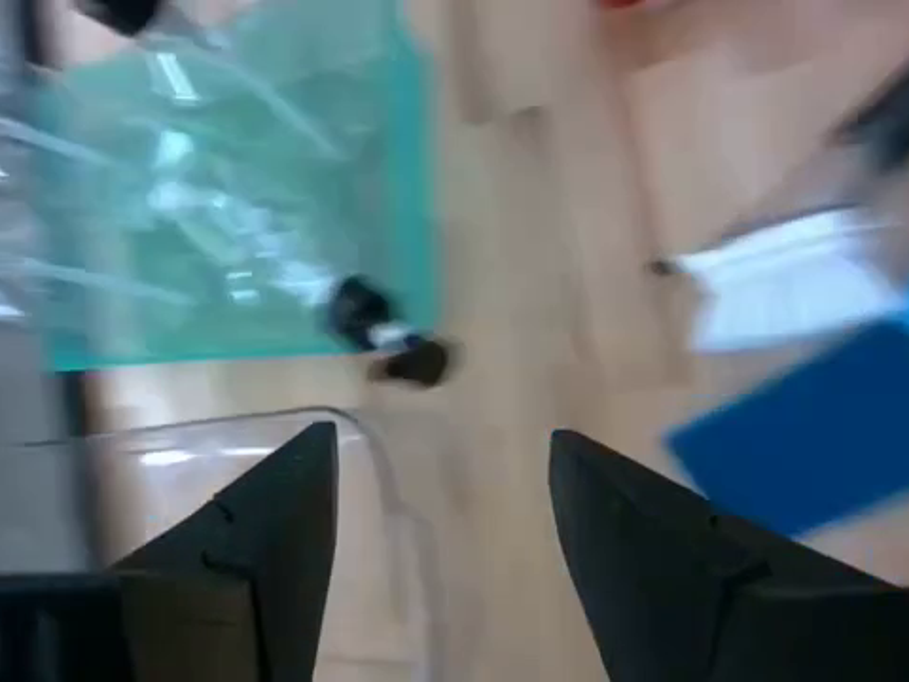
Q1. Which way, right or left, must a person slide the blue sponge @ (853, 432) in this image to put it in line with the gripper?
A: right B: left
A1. B

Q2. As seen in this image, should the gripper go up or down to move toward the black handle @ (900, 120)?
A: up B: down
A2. A

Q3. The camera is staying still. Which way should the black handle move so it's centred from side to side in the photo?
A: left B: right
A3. A

